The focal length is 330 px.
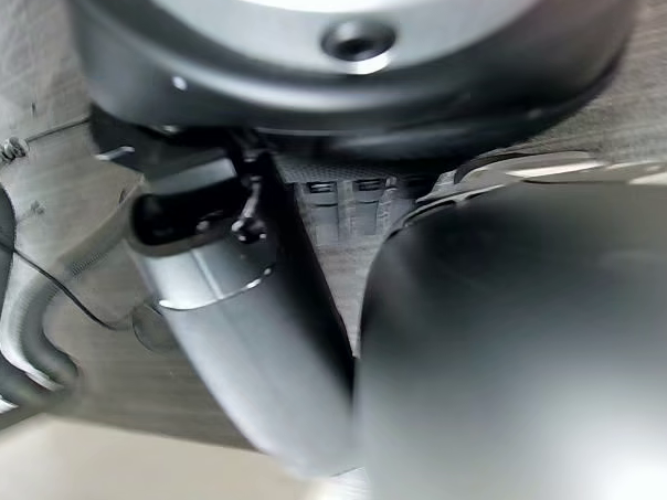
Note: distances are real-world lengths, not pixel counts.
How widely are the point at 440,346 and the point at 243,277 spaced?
0.043 meters

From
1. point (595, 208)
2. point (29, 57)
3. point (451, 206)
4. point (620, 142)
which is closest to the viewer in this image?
point (595, 208)

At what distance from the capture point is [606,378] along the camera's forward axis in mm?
51

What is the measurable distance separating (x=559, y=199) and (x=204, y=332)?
0.243 ft

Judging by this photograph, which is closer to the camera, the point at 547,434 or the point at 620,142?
the point at 547,434

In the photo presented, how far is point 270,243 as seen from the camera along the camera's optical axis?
62 mm

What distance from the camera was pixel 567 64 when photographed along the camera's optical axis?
0.168 ft

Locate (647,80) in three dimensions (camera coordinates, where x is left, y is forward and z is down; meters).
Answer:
(-0.426, 0.455, -0.230)

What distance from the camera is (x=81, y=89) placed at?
808mm

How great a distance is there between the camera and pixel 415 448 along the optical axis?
6.2 centimetres

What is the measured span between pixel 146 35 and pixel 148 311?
0.916m

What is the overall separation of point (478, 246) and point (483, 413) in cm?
3.2

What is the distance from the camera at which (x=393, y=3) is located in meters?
0.041

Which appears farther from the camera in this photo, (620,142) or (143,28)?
(620,142)

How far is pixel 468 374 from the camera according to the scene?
63mm

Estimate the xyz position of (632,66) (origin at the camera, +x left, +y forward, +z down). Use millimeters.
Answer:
(-408, 460, -250)

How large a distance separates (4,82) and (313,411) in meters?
1.345

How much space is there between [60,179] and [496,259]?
111.6 centimetres

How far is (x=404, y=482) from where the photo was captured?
0.061 metres

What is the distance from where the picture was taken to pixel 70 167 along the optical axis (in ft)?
2.787

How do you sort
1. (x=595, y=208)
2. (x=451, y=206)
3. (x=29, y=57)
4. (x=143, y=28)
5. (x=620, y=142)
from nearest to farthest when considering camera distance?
1. (x=143, y=28)
2. (x=595, y=208)
3. (x=451, y=206)
4. (x=620, y=142)
5. (x=29, y=57)

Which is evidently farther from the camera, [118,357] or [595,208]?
[118,357]

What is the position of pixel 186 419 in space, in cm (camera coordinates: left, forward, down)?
(38.0, 82.7, 43.8)
